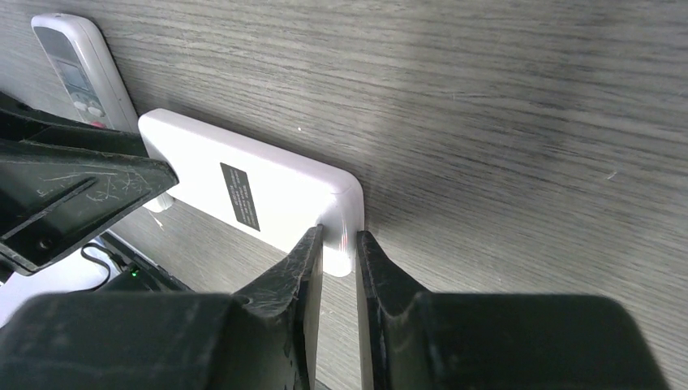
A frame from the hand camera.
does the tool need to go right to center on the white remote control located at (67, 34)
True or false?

False.

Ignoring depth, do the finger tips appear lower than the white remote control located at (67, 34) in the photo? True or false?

True.

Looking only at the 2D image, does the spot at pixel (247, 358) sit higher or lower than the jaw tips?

Lower.

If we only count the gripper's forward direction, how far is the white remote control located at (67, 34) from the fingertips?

Around 10.3 cm.

